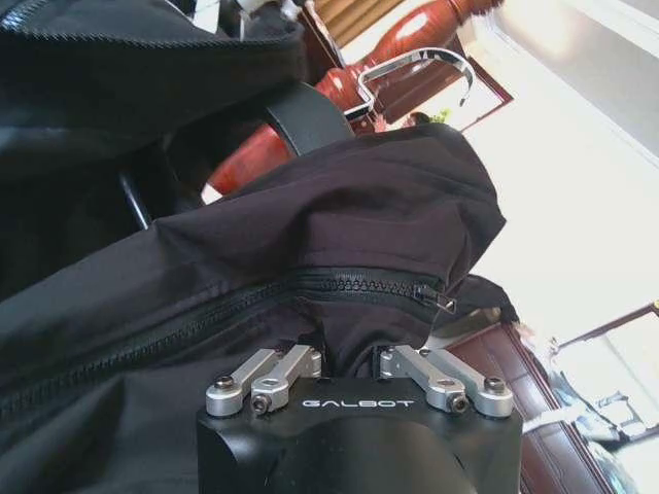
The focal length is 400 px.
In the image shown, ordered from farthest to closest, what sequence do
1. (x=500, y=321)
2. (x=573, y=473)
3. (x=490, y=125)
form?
(x=490, y=125) → (x=500, y=321) → (x=573, y=473)

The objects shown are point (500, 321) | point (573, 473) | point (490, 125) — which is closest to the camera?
point (573, 473)

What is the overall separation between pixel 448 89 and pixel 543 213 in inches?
84.00

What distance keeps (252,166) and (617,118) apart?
3848 mm

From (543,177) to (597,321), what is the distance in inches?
54.41

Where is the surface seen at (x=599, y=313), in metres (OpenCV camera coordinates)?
(2.043, 0.471, 2.976)

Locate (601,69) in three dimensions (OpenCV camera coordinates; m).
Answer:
(2.204, -1.444, 3.184)

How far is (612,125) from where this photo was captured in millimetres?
3494

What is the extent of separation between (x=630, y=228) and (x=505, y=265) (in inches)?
37.31

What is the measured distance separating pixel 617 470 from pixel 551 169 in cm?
246.3

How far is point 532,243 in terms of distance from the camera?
3.449 meters

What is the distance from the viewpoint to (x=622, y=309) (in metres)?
2.914

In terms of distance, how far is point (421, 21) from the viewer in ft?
2.001

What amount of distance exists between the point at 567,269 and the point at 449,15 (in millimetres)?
3189

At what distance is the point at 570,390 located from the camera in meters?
2.514

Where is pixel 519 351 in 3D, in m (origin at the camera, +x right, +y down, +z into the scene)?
(1.312, 0.686, 2.712)

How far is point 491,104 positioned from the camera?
14.143 feet

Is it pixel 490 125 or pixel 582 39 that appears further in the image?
pixel 490 125

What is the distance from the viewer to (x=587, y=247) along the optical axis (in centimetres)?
321.1

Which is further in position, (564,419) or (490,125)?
(490,125)

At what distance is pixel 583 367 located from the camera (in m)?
2.836

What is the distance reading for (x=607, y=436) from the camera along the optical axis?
235.9 centimetres

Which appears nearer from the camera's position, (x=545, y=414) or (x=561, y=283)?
(x=545, y=414)
